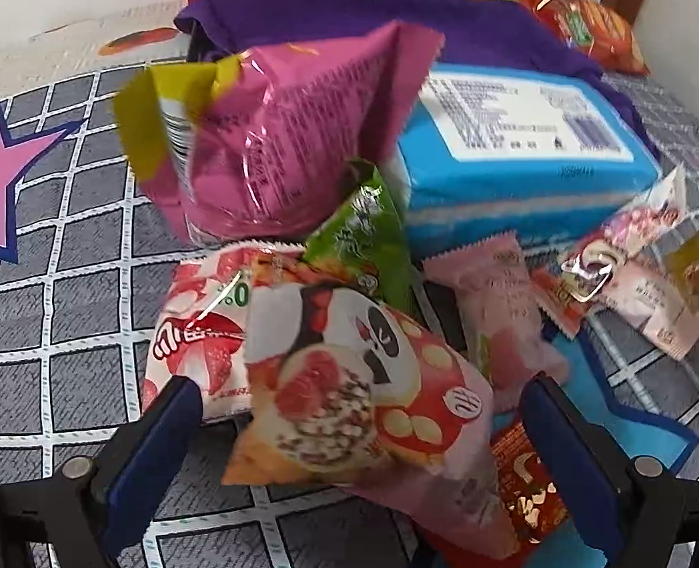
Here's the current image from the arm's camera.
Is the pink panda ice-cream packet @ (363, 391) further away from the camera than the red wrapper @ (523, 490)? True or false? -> False.
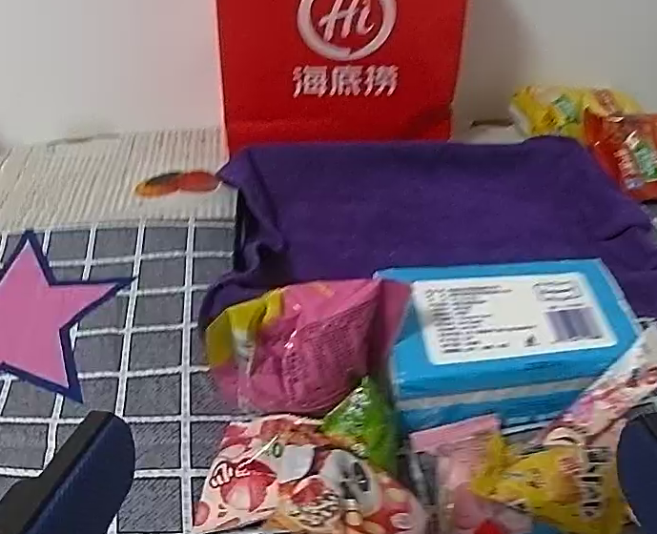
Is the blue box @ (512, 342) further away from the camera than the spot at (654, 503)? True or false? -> True.
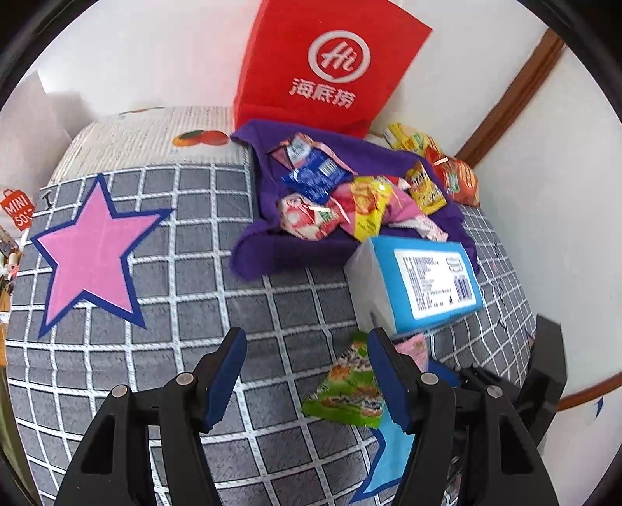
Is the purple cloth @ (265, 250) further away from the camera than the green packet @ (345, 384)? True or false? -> True.
